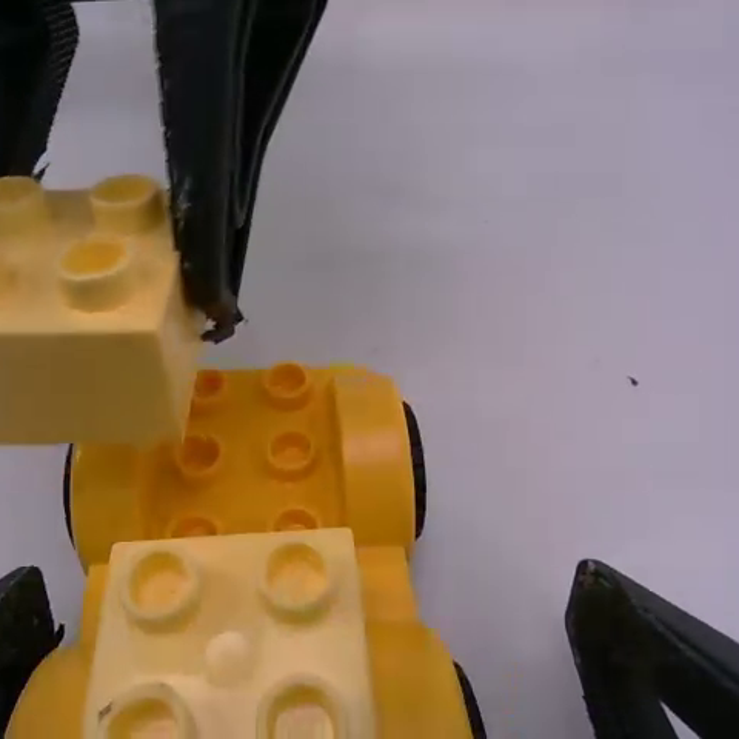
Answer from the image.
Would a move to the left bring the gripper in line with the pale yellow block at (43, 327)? yes
